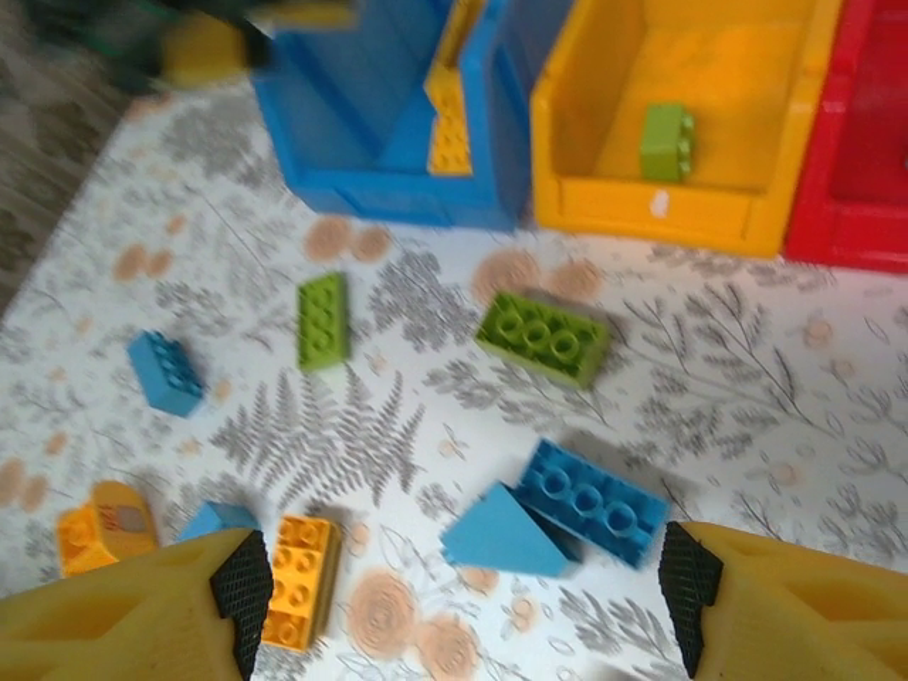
In the displayed image, does the yellow-orange bin at pixel (653, 213) lie down or up relative to the blue brick at pixel (589, 500)?
Answer:
up
Which 3D move takes the blue brick at pixel (589, 500) to the green brick at pixel (664, 139), stated as camera left/right, up/down and forward/back distances?
Answer:
right: 4.8 centimeters / up: 17.4 centimeters / forward: 3.8 centimeters
Are the fingertips left or right of the yellow-orange bin at pixel (653, 213) from this viewpoint?
Answer:
left
